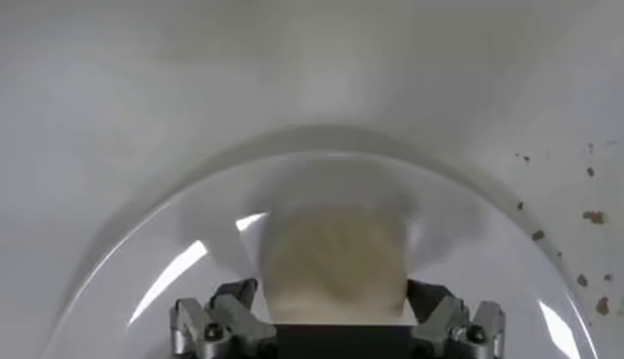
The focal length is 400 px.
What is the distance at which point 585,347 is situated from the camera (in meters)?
0.233

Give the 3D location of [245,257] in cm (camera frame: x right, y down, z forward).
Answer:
(-3.9, 4.6, 23.3)

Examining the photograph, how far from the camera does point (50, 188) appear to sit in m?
0.242

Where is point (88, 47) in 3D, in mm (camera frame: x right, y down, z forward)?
(-142, -83, 254)

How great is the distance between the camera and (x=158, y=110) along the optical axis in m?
0.251

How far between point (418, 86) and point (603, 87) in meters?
0.127

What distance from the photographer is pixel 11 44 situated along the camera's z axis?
0.829ft

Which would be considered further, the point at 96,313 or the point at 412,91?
the point at 412,91

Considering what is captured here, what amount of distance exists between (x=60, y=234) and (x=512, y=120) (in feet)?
0.968

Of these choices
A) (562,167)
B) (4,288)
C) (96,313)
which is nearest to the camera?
(96,313)

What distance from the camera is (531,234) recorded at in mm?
254

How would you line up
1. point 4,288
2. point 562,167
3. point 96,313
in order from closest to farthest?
point 96,313
point 4,288
point 562,167

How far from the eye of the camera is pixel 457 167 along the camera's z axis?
25.7 cm

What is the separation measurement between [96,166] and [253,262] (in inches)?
4.49

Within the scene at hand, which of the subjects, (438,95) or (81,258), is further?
(438,95)

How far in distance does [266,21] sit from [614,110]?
0.240 metres

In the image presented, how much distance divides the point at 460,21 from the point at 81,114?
0.252 metres

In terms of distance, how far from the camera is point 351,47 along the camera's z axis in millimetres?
262

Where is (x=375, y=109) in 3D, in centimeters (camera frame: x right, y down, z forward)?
(4.1, -4.5, 25.8)

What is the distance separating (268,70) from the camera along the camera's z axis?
0.845 feet

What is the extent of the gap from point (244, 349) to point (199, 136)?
145mm

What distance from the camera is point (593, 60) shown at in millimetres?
268

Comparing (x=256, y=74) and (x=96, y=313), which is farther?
(x=256, y=74)
